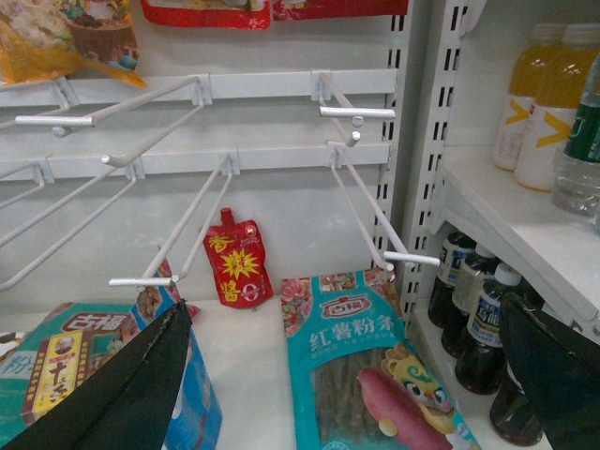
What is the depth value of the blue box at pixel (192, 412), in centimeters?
39.5 cm

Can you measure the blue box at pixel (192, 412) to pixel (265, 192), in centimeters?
31.9 cm

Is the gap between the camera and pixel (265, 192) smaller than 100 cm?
Yes

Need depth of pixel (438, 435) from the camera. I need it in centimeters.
41.5 cm

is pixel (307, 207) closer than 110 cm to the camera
Yes

